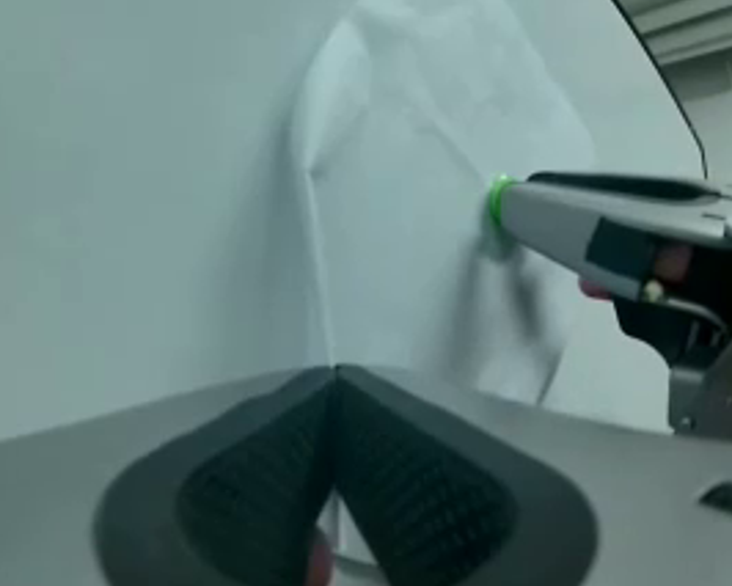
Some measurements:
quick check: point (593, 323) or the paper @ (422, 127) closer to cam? paper @ (422, 127)
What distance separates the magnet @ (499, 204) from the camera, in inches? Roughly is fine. 8
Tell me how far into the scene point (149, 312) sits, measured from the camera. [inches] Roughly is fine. 4
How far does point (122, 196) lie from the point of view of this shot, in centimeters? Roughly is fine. 10
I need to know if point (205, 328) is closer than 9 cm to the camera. No
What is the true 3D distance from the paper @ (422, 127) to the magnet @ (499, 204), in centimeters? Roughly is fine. 6
